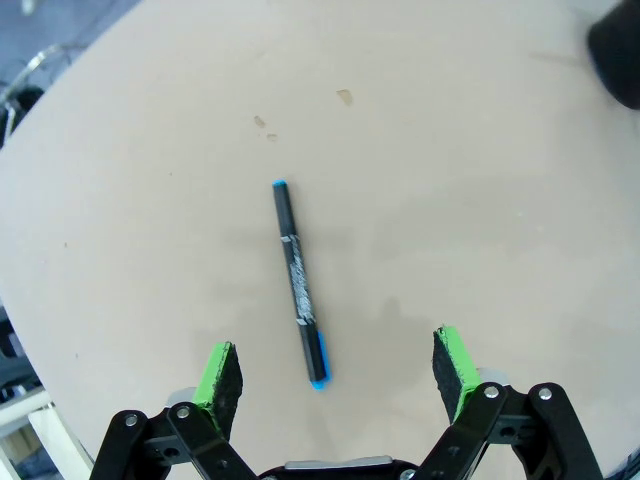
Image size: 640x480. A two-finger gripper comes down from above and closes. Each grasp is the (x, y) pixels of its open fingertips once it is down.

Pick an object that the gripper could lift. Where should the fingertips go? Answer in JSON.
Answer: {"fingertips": [[277, 292], [326, 283]]}

